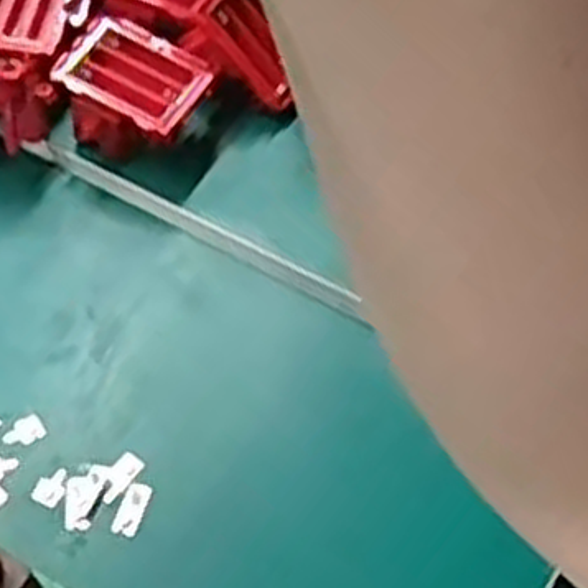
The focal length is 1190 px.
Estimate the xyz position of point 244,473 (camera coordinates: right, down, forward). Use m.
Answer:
(-0.020, 0.073, 0.481)

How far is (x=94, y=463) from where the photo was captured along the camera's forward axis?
19.32 inches

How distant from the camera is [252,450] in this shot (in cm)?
48.6

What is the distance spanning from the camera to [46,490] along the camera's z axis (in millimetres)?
486

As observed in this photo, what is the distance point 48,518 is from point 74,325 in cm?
10.0

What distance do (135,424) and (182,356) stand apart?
1.50 inches

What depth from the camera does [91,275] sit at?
558mm

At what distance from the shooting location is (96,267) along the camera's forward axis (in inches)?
22.04

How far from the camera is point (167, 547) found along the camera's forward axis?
46.8cm

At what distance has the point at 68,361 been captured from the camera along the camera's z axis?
1.739 feet

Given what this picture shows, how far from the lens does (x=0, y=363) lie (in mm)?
528

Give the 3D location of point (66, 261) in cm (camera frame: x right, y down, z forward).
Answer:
(-10.8, -1.5, 56.4)

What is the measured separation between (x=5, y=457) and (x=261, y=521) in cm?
11.3

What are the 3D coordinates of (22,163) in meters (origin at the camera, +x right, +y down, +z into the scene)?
(-0.135, -0.064, 0.592)

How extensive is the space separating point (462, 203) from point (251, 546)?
30.1 centimetres

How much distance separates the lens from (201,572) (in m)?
0.458
